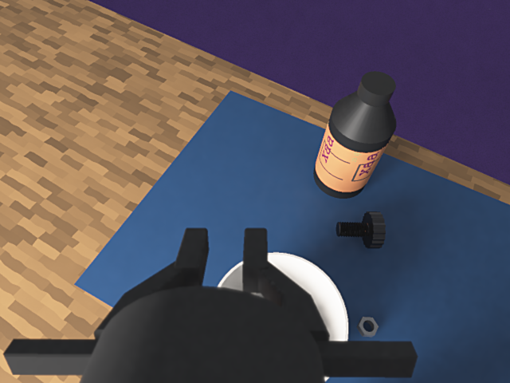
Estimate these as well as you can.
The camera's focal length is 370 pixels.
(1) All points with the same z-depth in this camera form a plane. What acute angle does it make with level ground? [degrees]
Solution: 32 deg
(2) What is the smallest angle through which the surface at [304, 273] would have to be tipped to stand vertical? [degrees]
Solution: 2 deg
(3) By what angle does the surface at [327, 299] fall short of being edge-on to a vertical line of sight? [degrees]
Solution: 3 deg
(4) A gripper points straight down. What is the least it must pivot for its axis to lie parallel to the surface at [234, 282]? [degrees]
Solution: 3 deg
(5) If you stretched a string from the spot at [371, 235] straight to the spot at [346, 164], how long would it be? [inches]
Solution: 3 in
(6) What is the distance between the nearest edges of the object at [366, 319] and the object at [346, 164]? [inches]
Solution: 5 in
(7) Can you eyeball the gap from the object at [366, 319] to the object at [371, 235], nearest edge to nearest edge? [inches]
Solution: 3 in
